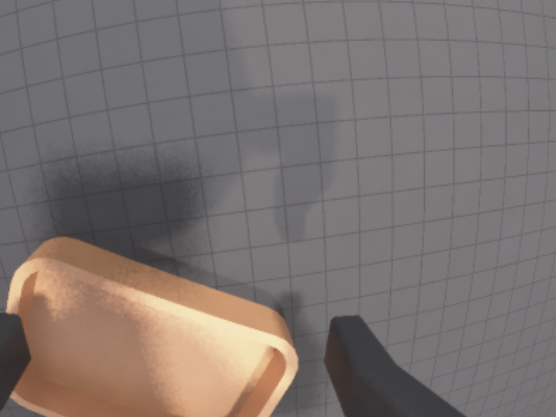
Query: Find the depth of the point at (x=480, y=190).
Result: around 15.0 centimeters
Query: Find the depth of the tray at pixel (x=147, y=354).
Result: around 14.2 centimeters
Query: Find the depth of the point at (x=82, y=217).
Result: around 12.7 centimeters
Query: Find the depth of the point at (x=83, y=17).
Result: around 10.9 centimeters
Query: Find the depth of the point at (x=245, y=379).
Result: around 15.2 centimeters
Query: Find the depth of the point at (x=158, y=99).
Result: around 12.1 centimeters
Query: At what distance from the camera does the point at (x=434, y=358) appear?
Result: around 17.0 centimeters
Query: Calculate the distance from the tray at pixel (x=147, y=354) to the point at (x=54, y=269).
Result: around 5.2 centimeters
